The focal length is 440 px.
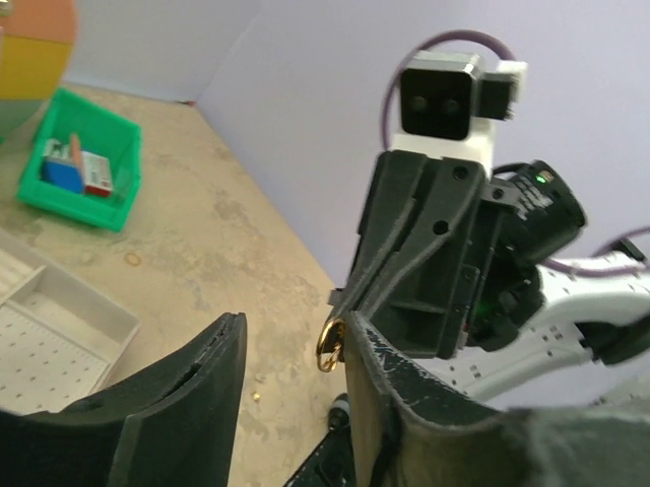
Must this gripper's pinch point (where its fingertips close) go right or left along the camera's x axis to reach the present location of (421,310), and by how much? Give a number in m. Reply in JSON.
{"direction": "right", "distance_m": 0.059}

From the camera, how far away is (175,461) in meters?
0.072

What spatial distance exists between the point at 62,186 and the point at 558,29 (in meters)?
0.763

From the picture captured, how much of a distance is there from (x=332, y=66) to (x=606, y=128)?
497 mm

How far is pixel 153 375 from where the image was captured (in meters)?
0.087

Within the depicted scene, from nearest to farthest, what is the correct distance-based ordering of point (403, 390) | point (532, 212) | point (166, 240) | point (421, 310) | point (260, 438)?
point (403, 390) → point (421, 310) → point (532, 212) → point (260, 438) → point (166, 240)

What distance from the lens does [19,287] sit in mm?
363

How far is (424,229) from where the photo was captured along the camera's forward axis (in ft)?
0.677

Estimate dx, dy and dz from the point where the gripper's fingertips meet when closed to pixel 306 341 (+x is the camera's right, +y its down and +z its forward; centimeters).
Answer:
(-2.1, 13.4, 56.6)

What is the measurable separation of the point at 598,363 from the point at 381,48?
67.6 cm

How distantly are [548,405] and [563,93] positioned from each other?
532 millimetres

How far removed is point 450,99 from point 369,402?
0.638 ft

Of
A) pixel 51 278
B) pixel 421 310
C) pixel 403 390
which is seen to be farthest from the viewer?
pixel 51 278

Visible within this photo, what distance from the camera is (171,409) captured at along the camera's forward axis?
0.229 feet

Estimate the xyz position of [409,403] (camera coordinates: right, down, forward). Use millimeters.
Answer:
(14, 26, 72)

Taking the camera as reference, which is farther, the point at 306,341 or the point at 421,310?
the point at 306,341

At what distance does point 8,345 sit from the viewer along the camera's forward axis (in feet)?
1.080

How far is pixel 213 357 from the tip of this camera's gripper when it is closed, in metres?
0.051

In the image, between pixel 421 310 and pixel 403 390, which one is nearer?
pixel 403 390

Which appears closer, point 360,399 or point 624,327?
point 360,399

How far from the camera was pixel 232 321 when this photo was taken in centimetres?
12.8

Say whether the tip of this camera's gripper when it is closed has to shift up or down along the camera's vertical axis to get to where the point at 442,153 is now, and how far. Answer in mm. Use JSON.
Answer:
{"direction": "up", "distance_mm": 77}

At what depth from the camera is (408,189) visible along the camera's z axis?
0.736 ft

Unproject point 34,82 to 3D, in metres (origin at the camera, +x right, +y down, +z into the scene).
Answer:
(-0.324, -0.179, 0.476)

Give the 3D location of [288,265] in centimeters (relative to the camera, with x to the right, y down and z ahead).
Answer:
(-6.9, 4.2, 83.2)

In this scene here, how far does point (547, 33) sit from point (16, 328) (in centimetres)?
81.2

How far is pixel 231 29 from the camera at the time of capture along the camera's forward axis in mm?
927
